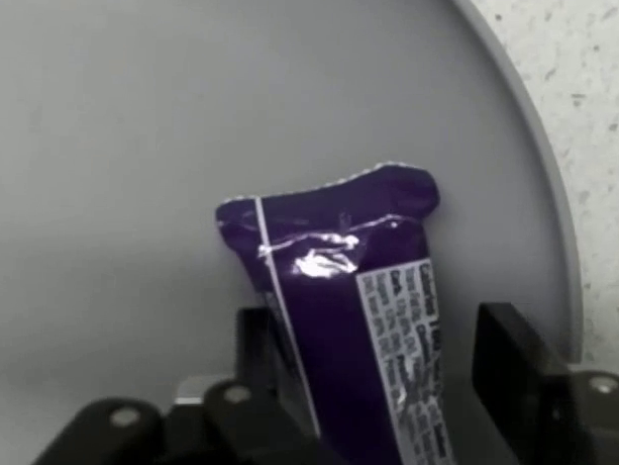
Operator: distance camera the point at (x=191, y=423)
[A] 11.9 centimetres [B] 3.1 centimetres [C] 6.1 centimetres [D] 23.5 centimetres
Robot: A
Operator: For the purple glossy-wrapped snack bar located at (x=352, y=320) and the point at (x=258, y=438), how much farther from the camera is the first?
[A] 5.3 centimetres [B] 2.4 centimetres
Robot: A
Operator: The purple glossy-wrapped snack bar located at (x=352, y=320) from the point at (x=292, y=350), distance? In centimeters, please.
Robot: 1.5 centimetres.
